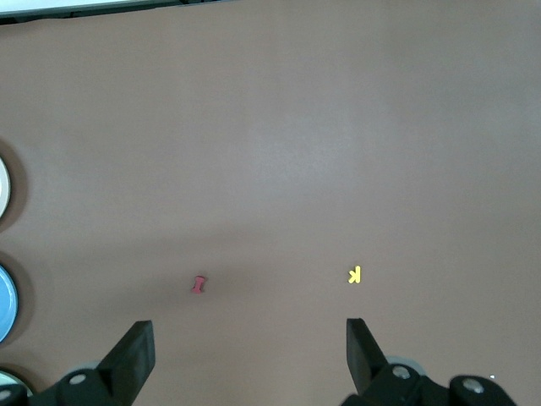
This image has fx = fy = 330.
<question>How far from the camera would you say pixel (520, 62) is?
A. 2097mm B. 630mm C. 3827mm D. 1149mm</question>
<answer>B</answer>
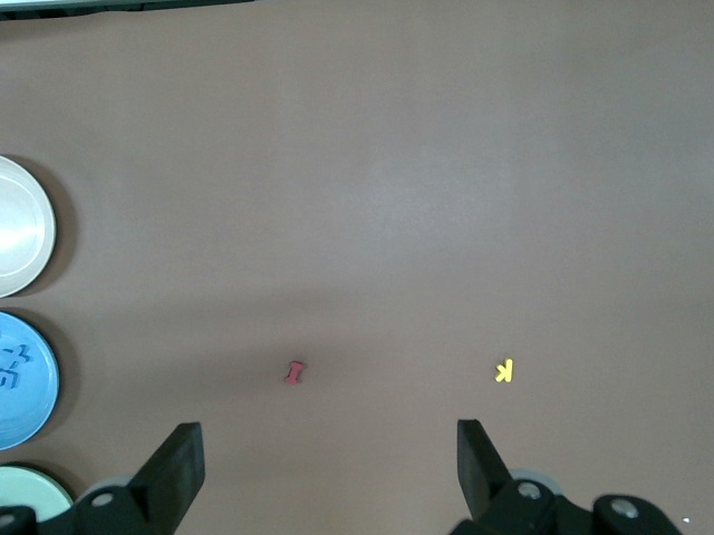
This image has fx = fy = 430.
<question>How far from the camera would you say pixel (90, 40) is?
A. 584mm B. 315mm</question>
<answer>A</answer>
